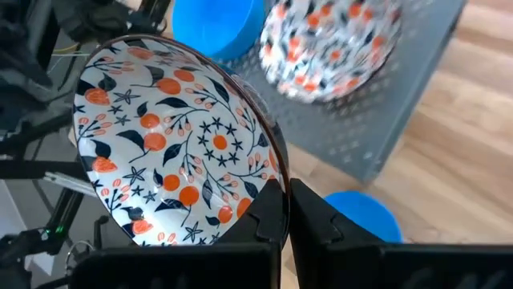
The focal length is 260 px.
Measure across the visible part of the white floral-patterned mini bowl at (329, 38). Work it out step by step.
Actual span ≈ 11.6 cm
Edges: (260, 51), (390, 51)
Span in the image = 390 - 260 = 130 px
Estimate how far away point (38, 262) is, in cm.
224.7
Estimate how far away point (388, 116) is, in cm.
23.7
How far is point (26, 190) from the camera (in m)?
2.53
